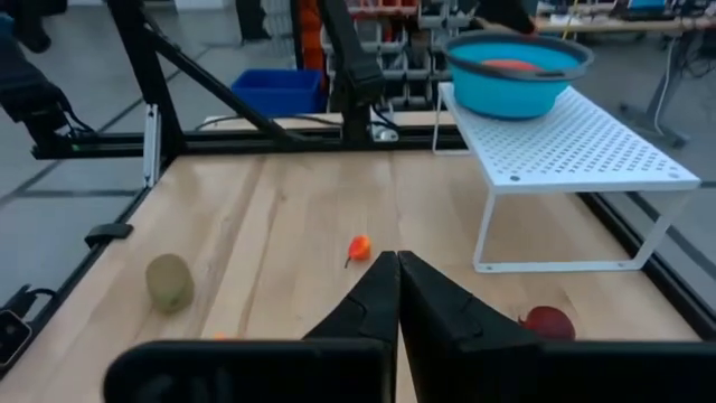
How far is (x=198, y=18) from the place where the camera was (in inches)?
190.55

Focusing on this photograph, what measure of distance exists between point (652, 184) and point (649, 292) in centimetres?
14.2

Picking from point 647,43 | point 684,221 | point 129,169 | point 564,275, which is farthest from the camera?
point 647,43

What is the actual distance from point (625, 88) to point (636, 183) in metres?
3.50

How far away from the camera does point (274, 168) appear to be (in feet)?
2.19

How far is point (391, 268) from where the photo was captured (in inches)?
3.58

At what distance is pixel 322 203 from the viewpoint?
58.2cm

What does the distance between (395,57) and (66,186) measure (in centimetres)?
205.2

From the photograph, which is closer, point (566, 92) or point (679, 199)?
point (679, 199)

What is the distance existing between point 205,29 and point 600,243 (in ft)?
16.58

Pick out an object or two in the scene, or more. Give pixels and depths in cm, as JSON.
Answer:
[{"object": "dark red ball", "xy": [549, 322], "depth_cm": 35.6}]

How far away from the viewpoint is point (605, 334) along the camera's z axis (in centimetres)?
38.7

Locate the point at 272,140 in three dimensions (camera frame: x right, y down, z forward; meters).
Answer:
(-0.171, -0.125, 0.713)

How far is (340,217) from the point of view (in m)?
0.55

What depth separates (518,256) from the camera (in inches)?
18.93

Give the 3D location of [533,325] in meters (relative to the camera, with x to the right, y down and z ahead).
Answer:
(0.174, 0.122, 0.362)

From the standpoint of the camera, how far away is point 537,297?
429mm

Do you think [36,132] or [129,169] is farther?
[129,169]
